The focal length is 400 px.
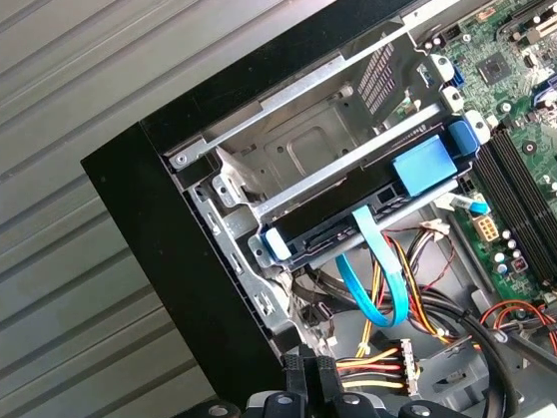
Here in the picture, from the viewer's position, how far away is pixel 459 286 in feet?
1.124

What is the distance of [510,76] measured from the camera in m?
0.326

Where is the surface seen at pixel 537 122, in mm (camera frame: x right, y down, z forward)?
(217, -73, 324)

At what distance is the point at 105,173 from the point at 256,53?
9.0cm

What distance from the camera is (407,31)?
0.191 metres

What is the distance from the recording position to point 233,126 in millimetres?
193

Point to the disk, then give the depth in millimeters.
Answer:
(340, 202), 201 millimeters

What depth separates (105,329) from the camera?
37.2 cm

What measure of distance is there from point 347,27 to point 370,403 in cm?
15.4

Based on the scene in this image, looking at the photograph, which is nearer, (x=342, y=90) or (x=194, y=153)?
(x=194, y=153)

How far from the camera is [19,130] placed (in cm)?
37.6

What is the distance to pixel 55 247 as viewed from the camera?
375mm

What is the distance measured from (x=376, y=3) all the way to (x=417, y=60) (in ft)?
0.126

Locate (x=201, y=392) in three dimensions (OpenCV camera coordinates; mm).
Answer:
(-73, 173, 366)

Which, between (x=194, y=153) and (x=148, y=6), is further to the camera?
(x=148, y=6)

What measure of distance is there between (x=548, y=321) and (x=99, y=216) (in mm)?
392

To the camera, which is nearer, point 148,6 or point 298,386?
point 298,386

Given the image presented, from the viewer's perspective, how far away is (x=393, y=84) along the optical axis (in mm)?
248
